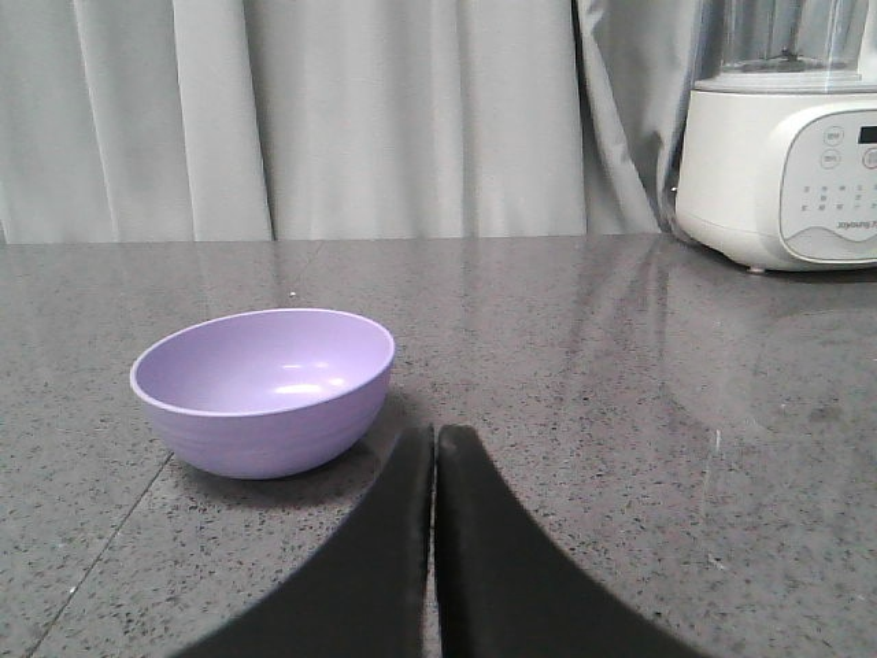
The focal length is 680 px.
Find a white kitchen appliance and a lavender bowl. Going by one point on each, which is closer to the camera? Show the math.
White kitchen appliance: at (777, 174), depth ≈ 58.9 cm
Lavender bowl: at (263, 394), depth ≈ 40.6 cm
Comparison: 40.6 < 58.9
Closer: lavender bowl
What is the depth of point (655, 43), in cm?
77.9
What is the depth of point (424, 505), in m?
0.090
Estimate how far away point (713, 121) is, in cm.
65.5
